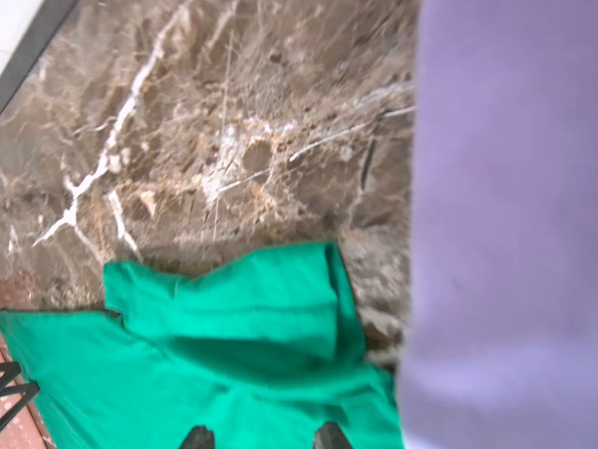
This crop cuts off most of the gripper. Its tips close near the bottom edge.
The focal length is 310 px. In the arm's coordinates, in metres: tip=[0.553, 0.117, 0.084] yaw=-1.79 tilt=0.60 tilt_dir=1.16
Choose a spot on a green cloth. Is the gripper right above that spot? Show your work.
Green cloth: at (232, 350)
Where the gripper would land: (336, 346)
Gap right in the image ≈ -0.056 m
Gap up in the image ≈ -0.023 m
Image right, in the arm's axes = (cos(yaw), sin(yaw)) = (cos(-1.79), sin(-1.79)) = (-0.217, -0.976)
Image up, in the arm's axes = (-sin(yaw), cos(yaw)) = (0.976, -0.217)
Move = gap right * image right + gap up * image up = -0.056 * (-0.217, -0.976) + (-0.023) * (0.976, -0.217) = (-0.010, 0.060) m
Target = tip + move = (0.553, 0.117) + (-0.010, 0.060) = (0.543, 0.177) m
Length of the move = sqrt((-0.010)^2 + 0.060^2) = 0.061 m
Lined up (within 0.02 m)? 0.061 >= 0.02, so no
